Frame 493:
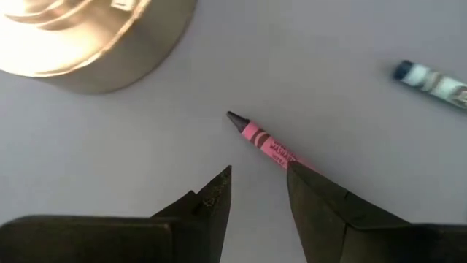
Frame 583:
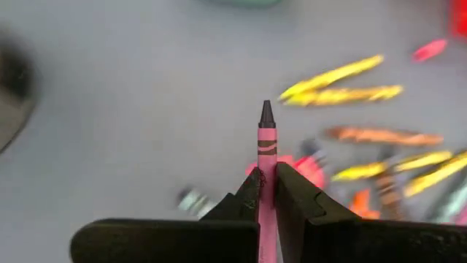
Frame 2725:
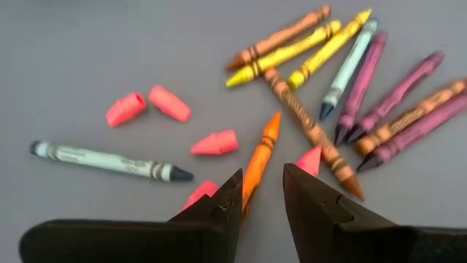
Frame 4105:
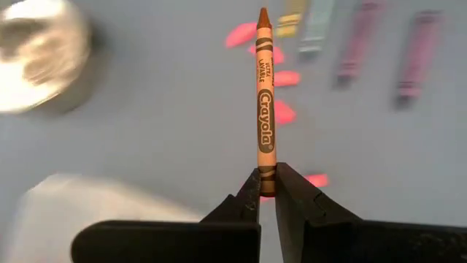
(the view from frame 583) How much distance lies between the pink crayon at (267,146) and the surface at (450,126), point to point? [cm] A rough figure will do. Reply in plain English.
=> They're about 20 centimetres apart.
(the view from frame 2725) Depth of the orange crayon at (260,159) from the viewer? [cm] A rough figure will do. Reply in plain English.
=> Looks like 13 centimetres.
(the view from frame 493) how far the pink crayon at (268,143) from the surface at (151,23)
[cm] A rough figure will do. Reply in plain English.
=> About 8 centimetres, straight-line.
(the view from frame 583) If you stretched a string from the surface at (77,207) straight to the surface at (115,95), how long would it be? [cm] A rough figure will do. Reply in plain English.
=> About 8 centimetres apart.
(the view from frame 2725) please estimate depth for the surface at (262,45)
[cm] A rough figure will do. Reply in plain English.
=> About 16 centimetres from the camera.
